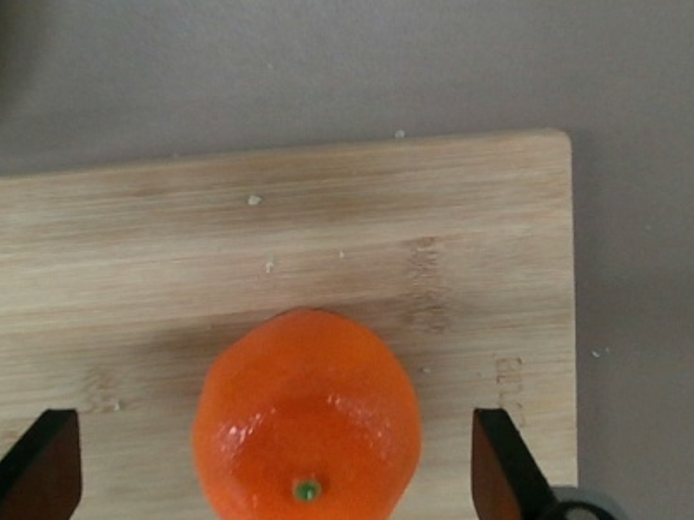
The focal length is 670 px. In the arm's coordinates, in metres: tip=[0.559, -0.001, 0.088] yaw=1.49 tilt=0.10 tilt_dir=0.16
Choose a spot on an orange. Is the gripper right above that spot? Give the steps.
Orange: at (308, 417)
Going straight down, the gripper lands at: (283, 349)
Gap right in the picture ≈ 0.008 m
Gap up in the picture ≈ -0.014 m
Picture right, in the arm's axes = (cos(yaw), sin(yaw)) = (cos(1.49), sin(1.49)) = (0.081, 0.997)
Picture up, in the arm's axes = (-sin(yaw), cos(yaw)) = (-0.997, 0.081)
Move = gap right × picture right + gap up × picture up = 0.008 × (0.081, 0.997) + (-0.014) × (-0.997, 0.081) = (0.015, 0.007) m
Target = tip + move = (0.559, -0.001) + (0.015, 0.007) = (0.574, 0.006) m
Distance to move = √(0.015² + 0.007²) = 0.017 m
Lined up (within 0.02 m)? 0.017 < 0.02, so yes
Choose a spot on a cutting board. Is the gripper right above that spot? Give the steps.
Cutting board: at (95, 289)
Going straight down, the gripper lands at: (283, 349)
Gap right in the picture ≈ -0.068 m
Gap up in the picture ≈ 0.008 m
Picture right, in the arm's axes = (cos(yaw), sin(yaw)) = (cos(1.49), sin(1.49)) = (0.081, 0.997)
Picture up, in the arm's axes = (-sin(yaw), cos(yaw)) = (-0.997, 0.081)
Move = gap right × picture right + gap up × picture up = -0.068 × (0.081, 0.997) + 0.008 × (-0.997, 0.081) = (-0.013, -0.067) m
Target = tip + move = (0.559, -0.001) + (-0.013, -0.067) = (0.546, -0.068) m
Distance to move = √((-0.013)² + (-0.067)²) = 0.068 m
Lined up (within 0.02 m)? 0.068 ≥ 0.02, so no
